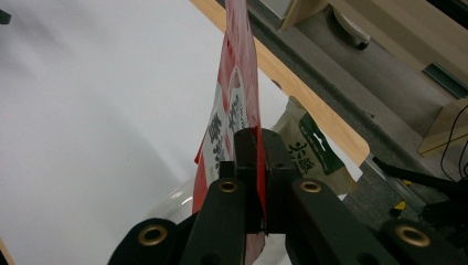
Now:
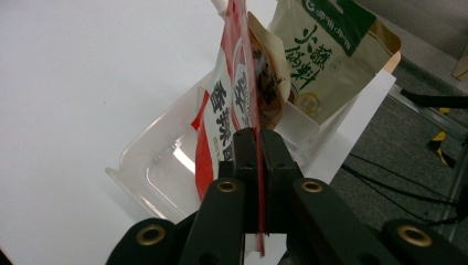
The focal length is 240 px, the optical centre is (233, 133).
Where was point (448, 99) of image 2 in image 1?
[411, 174]
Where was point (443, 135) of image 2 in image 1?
[403, 204]
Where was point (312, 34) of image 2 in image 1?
[303, 148]
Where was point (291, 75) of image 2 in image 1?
hidden
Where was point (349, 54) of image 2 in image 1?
[326, 173]
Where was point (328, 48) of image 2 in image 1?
[312, 161]
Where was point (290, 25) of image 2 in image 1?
[288, 135]
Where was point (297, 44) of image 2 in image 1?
[290, 149]
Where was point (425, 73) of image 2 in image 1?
[395, 145]
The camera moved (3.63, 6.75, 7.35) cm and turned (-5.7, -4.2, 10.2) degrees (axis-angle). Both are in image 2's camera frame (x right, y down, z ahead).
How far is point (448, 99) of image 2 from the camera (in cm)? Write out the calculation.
Match in image 1: (411, 174)
Lens distortion: small
Corrected for the turn = (411, 174) rotated by (5.7, 4.2, -10.2) degrees = (441, 116)
Parallax in y = 116 - 99 = 17 px
Pixels from centre = 116 - 133 = -17 px
Depth = (focal length * move down - pixels from centre * move ahead) / parallax = (240 * 6.75 - (-17) * 7.35) / 17 = (1620 - (-124.95)) / 17 = 1744.95 / 17 = 102.6 cm
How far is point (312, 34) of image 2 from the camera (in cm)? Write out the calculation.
Match in image 1: (303, 148)
Lens distortion: small
Corrected for the turn = (303, 148) rotated by (5.7, 4.2, -10.2) degrees = (322, 110)
Parallax in y = 110 - 34 = 76 px
Pixels from centre = 110 - 133 = -23 px
Depth = (focal length * move down - pixels from centre * move ahead) / parallax = (240 * 6.75 - (-23) * 7.35) / 76 = (1620 - (-169.05)) / 76 = 1789.05 / 76 = 23.5 cm
